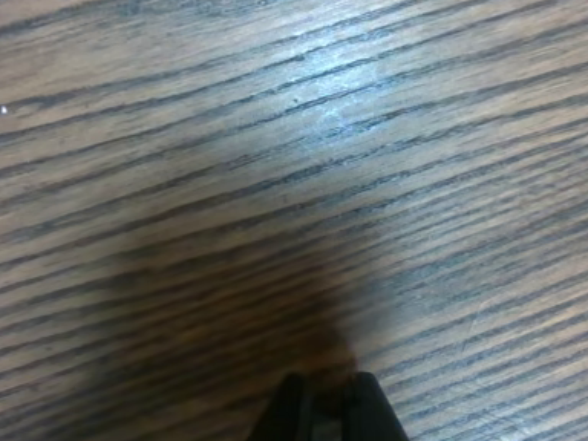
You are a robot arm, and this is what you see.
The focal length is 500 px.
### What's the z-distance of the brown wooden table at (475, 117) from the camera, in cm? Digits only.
9.6

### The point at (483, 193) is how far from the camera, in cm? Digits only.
9.6

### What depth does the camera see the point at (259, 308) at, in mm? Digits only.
95

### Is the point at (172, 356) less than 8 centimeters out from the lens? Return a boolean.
False

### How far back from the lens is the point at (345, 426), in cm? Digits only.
8.9

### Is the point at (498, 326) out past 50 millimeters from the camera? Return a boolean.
True

